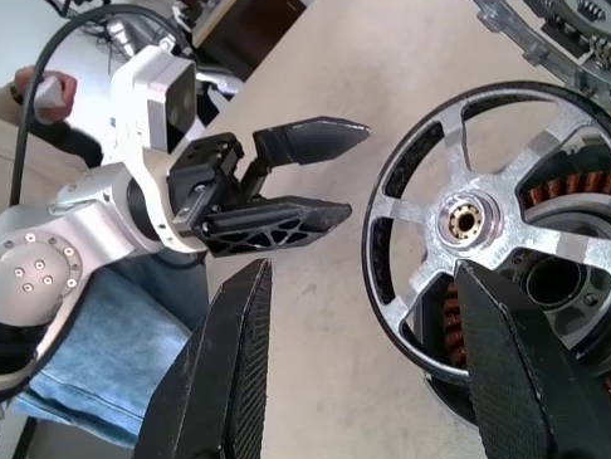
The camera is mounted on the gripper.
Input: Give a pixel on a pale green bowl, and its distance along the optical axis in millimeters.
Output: pale green bowl not found
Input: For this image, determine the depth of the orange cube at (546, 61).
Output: not in frame
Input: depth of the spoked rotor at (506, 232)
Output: 111 mm
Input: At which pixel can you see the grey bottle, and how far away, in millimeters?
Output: grey bottle not found
